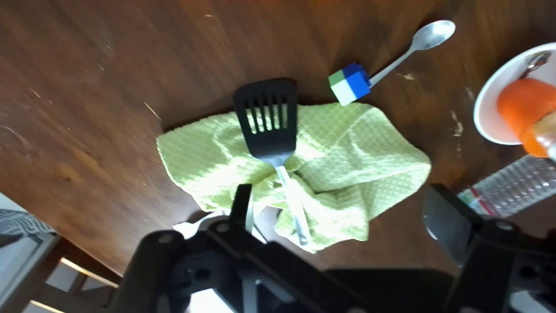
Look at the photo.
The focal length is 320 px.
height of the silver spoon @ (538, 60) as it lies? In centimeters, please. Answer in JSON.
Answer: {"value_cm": 1.7}
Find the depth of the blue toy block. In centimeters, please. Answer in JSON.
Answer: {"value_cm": 38.7}
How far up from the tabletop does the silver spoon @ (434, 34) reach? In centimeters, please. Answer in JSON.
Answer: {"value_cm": 1.9}
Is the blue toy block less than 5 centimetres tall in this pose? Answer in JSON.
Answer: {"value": true}
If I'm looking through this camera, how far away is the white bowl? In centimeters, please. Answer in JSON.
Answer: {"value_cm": 42.5}
